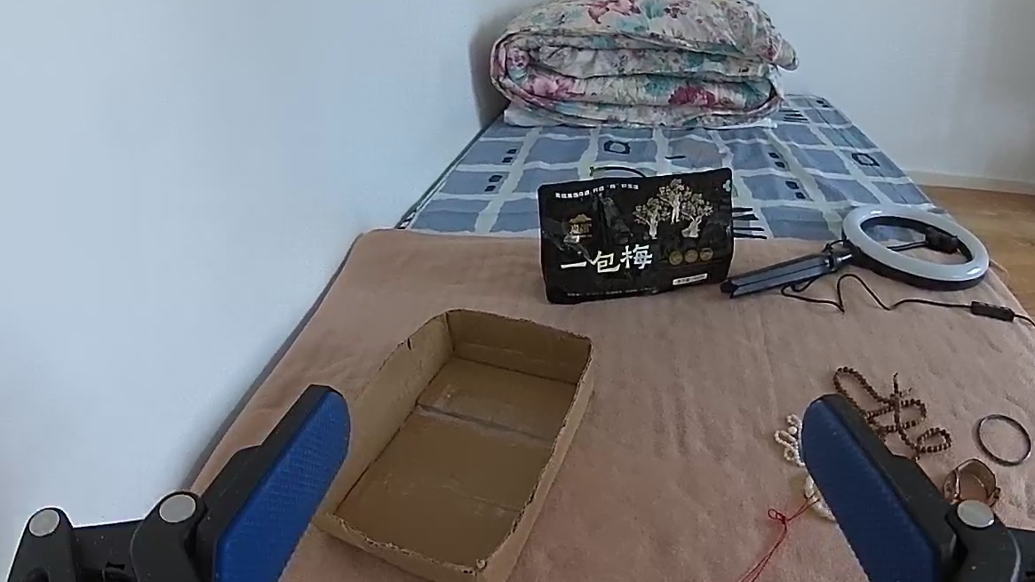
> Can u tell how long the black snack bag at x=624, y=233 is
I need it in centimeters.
23.5 centimeters.
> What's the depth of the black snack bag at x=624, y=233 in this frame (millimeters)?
646 millimeters.
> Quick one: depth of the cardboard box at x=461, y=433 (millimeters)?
473 millimeters.
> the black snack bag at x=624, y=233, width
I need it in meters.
0.147 meters.
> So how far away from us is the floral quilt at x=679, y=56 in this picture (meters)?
1.247 meters.
